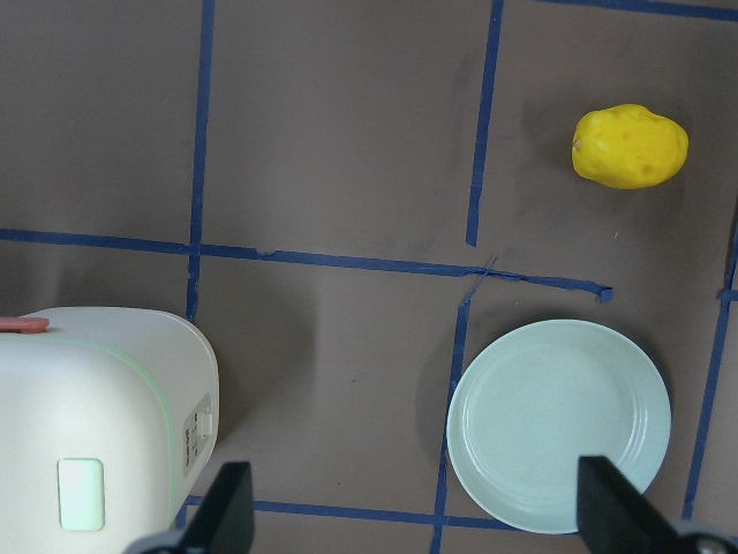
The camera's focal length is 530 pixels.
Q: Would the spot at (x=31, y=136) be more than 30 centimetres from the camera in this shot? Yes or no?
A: yes
